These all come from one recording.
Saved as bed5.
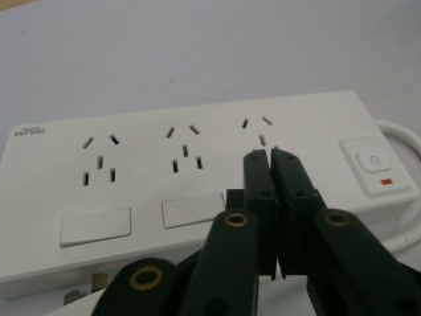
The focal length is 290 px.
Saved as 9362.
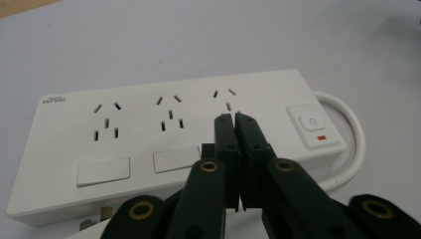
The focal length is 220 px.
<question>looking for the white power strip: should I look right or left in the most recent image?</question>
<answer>left</answer>
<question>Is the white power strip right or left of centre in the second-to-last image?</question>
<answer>left</answer>
